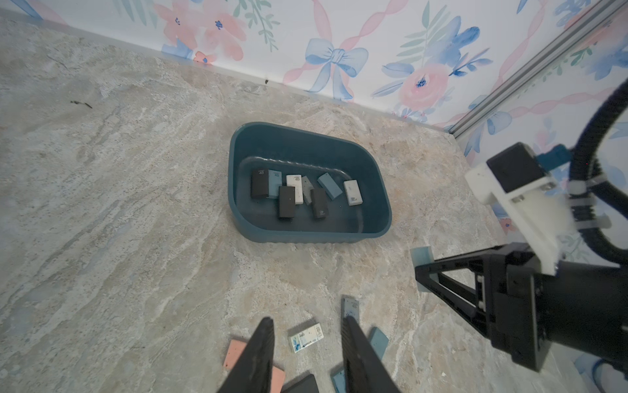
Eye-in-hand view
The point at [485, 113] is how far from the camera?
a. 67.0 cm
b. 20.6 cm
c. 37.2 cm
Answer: a
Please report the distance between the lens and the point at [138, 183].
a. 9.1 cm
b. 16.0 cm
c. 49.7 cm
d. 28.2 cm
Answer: d
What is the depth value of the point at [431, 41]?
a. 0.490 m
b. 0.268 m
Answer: a
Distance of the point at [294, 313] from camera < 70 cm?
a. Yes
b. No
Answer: a
